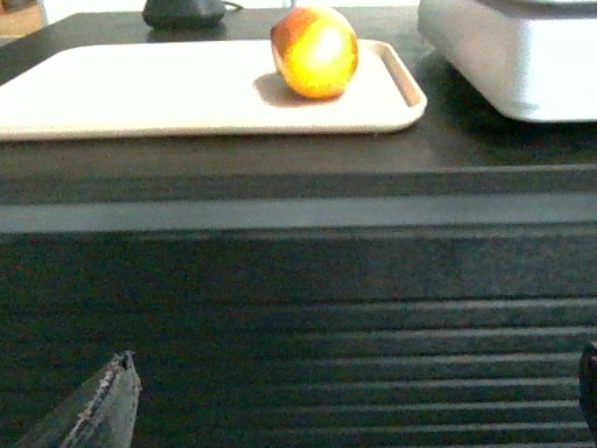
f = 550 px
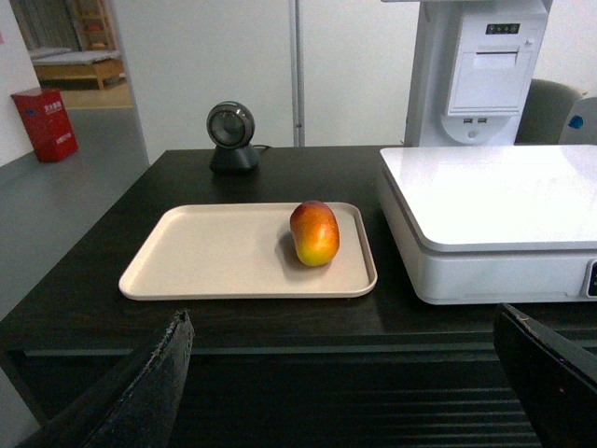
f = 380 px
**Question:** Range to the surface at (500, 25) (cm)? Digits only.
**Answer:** 54.0

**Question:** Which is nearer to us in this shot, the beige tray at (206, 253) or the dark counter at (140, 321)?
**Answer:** dark counter

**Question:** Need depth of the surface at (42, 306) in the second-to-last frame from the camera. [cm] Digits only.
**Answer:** 34.0

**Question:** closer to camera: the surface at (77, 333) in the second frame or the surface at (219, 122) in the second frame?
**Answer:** surface at (77, 333) in the second frame

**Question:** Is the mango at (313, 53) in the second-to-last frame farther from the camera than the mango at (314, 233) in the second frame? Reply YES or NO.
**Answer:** NO.

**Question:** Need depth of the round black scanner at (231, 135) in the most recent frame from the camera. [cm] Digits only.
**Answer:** 72.7

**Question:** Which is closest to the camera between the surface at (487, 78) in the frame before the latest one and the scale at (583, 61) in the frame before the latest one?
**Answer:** scale at (583, 61) in the frame before the latest one

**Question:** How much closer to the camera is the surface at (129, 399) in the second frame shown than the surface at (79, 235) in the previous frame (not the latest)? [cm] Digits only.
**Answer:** 24.9

